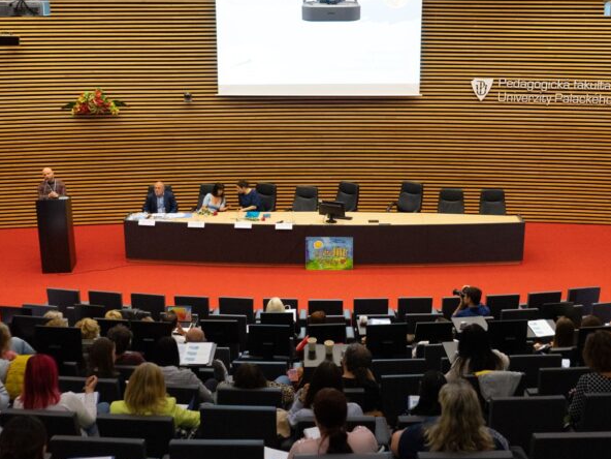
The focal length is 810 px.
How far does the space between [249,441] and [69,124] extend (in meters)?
10.6

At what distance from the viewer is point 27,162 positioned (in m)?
13.5

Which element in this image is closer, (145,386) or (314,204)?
(145,386)

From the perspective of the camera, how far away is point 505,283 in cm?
1096

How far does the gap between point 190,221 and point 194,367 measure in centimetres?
505

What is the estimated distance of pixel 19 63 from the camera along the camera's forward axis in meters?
13.1

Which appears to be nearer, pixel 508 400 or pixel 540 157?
pixel 508 400

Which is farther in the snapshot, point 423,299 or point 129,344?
point 423,299

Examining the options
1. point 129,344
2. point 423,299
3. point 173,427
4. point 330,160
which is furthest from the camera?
point 330,160

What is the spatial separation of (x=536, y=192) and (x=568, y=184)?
0.55 metres

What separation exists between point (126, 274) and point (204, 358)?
519cm

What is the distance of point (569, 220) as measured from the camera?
45.2ft

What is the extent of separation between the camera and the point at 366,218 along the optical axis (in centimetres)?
1171

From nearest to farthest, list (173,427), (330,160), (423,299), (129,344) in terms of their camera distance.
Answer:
(173,427) → (129,344) → (423,299) → (330,160)

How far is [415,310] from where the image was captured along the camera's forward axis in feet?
28.7

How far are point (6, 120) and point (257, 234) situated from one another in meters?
4.96

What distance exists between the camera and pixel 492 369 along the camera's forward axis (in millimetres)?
5454

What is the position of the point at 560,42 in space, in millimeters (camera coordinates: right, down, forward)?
(4197, -3058, 12975)

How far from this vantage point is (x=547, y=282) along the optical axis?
10993 millimetres

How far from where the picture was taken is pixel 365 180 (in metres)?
13.8

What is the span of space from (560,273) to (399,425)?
7.29m

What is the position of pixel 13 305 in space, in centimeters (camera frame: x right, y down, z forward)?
(-366, 95, 1030)

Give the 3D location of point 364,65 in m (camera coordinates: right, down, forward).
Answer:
(0.96, -2.65, 12.93)
